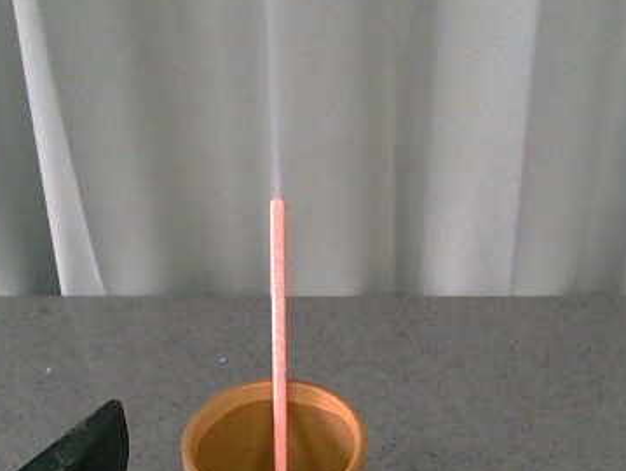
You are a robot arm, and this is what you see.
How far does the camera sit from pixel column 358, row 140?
Around 591 millimeters.

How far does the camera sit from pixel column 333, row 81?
Around 561 millimeters.

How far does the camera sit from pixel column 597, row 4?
Around 530 millimeters.

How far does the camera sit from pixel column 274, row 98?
Around 563 millimeters.

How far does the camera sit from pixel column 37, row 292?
Around 691 millimeters.

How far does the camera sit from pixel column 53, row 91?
Around 555 millimeters.

